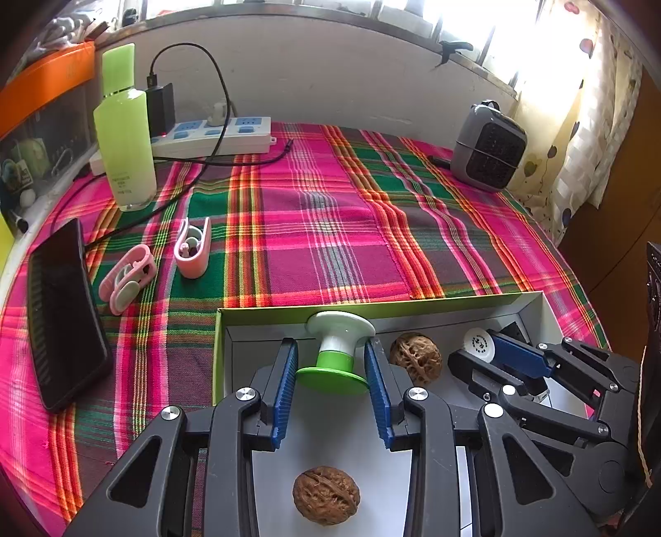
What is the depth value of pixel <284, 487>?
9.1 centimetres
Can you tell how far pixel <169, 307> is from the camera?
13.4 centimetres
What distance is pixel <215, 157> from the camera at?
24.7 centimetres
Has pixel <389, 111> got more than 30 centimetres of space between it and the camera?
yes
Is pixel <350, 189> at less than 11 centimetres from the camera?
no
